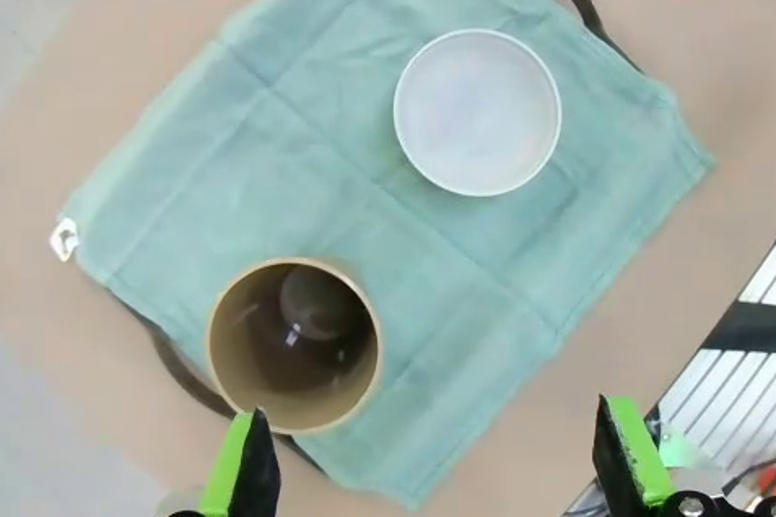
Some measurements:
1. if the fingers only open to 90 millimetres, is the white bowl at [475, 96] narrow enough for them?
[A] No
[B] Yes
A
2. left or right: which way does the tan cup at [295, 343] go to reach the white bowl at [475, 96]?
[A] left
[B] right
B
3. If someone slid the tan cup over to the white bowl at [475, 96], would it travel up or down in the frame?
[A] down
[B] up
B
